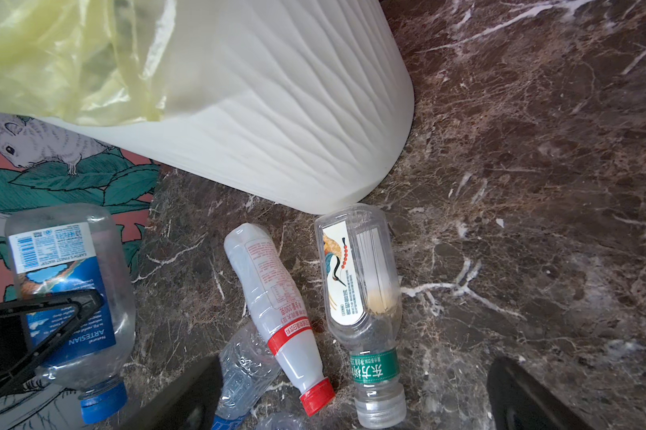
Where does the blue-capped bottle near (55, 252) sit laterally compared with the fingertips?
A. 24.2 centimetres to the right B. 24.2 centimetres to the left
B. 24.2 centimetres to the left

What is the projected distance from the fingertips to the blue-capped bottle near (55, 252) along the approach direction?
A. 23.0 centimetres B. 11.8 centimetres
B. 11.8 centimetres

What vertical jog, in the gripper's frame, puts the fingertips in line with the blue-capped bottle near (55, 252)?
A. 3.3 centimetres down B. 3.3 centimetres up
A. 3.3 centimetres down

